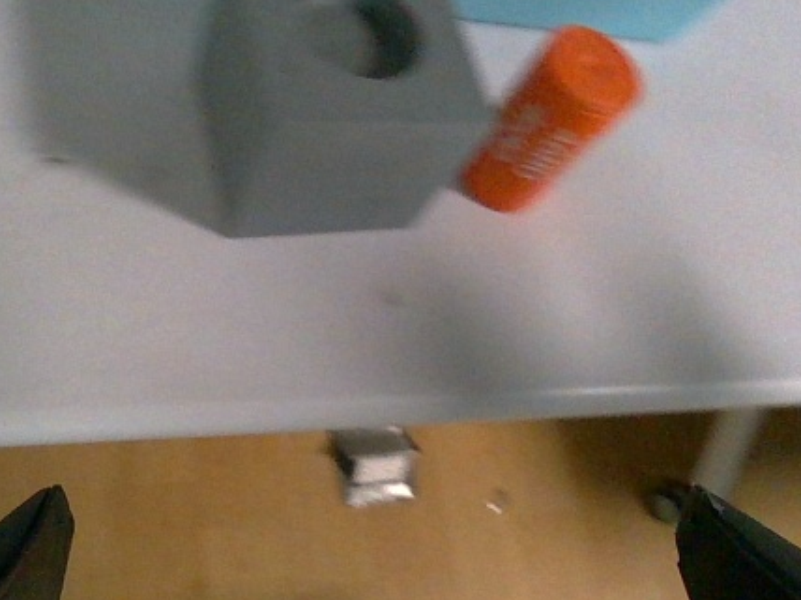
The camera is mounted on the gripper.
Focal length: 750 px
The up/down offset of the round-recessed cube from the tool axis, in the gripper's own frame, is 1.0cm up.
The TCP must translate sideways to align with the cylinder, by 9.8cm right.
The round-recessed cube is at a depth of 25.7cm.
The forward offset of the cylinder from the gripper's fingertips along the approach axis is 23.5cm.
